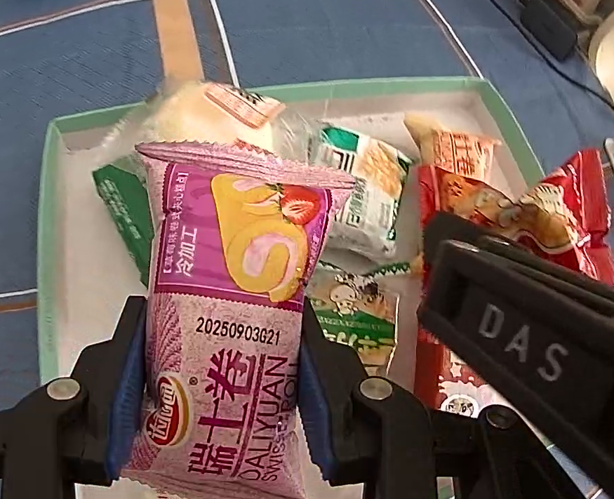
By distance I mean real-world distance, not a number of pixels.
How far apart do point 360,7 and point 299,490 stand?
1.144ft

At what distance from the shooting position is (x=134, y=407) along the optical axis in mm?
84

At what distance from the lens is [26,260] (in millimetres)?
202

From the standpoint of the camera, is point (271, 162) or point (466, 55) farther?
point (466, 55)

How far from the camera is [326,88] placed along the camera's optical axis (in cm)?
25.0

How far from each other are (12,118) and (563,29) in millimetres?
493

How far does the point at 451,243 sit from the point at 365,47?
26.5 cm

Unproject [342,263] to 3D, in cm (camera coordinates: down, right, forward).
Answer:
(0.7, 1.9, 22.6)

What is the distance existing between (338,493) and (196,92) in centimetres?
20.1

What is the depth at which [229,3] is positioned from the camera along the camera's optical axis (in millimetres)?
295

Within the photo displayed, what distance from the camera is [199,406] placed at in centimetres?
9.0

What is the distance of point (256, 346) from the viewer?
0.312ft

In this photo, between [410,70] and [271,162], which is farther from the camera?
[410,70]

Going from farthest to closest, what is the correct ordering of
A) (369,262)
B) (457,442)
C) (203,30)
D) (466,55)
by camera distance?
(466,55) > (203,30) > (369,262) > (457,442)

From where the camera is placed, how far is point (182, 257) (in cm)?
9.6

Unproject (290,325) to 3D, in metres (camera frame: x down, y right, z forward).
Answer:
(0.018, -0.003, 0.099)

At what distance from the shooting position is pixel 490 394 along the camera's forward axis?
0.649 ft

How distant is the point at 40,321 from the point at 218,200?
0.412ft

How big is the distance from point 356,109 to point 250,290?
0.669ft

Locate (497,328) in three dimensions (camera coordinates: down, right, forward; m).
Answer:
(0.015, 0.035, 0.073)

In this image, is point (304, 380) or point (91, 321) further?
point (91, 321)

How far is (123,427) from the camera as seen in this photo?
0.074 m

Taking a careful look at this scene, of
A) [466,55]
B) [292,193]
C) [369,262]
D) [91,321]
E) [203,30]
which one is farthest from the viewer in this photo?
[466,55]
